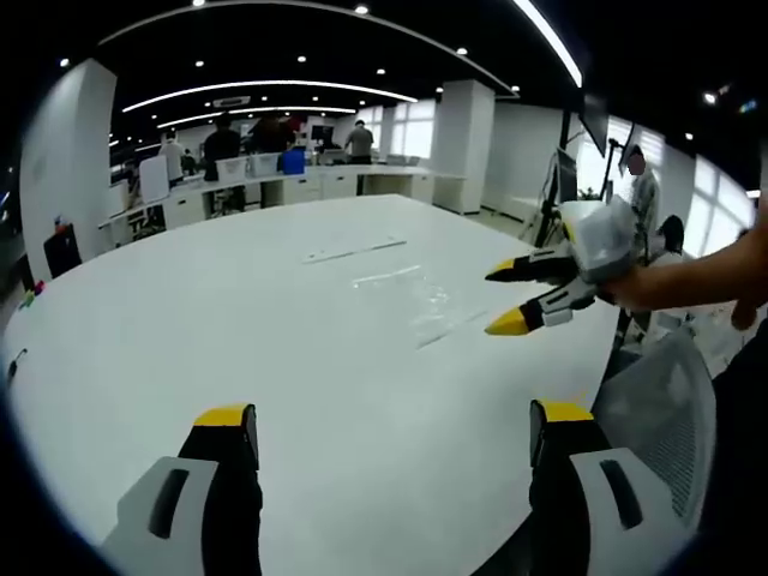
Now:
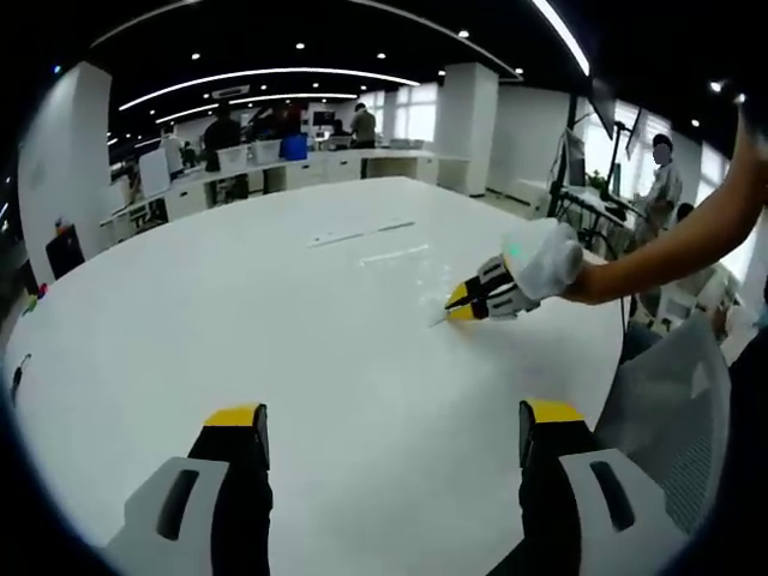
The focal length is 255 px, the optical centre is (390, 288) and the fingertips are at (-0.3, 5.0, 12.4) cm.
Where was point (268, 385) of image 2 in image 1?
[260, 390]
